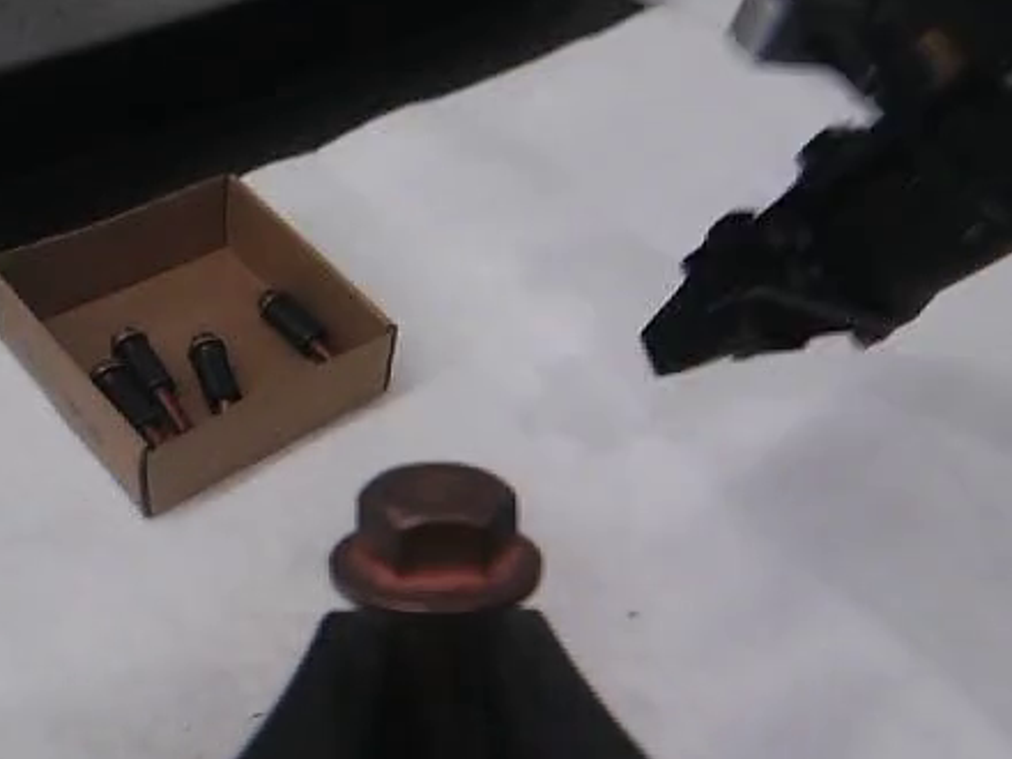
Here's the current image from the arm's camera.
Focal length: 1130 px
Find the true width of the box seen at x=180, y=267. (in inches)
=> 6.2 inches.
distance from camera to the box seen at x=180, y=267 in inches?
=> 26.0 inches.
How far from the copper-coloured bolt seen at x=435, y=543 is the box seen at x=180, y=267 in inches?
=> 22.9 inches.
